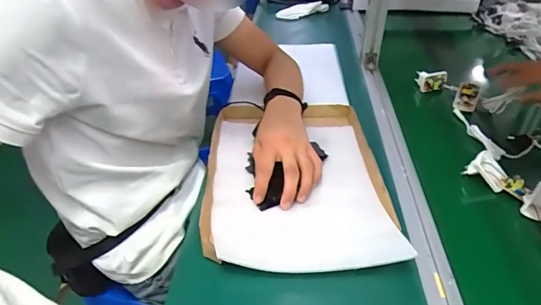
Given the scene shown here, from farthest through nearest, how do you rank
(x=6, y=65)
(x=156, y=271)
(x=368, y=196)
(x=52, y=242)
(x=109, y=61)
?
(x=52, y=242) → (x=156, y=271) → (x=368, y=196) → (x=109, y=61) → (x=6, y=65)

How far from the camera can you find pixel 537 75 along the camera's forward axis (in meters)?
0.789

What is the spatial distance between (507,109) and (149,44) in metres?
0.690

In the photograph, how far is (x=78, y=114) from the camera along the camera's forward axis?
565 mm

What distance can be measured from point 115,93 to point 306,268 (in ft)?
1.141

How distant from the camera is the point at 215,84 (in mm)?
1713

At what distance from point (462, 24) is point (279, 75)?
2.999 feet

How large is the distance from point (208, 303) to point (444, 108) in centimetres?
63.6

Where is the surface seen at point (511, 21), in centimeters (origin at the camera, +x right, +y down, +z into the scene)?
(72.2, -39.0, 123.3)

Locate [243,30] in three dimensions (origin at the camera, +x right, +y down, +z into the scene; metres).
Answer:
(-0.052, -0.240, 0.809)

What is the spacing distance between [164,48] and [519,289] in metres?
0.629

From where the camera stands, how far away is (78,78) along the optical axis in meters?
0.503

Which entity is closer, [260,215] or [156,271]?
[260,215]

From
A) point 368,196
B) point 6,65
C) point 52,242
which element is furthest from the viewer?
point 52,242

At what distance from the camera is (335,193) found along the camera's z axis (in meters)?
0.599

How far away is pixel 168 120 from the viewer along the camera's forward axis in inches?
26.02

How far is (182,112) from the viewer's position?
64.8 centimetres

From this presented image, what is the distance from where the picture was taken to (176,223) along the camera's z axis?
0.711m

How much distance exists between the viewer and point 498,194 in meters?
0.640

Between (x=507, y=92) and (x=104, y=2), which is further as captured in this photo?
(x=507, y=92)

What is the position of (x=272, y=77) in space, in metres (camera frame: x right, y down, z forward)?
(0.005, -0.162, 0.893)

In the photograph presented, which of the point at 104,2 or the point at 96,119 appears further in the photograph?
the point at 96,119

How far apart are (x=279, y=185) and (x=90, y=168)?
283mm
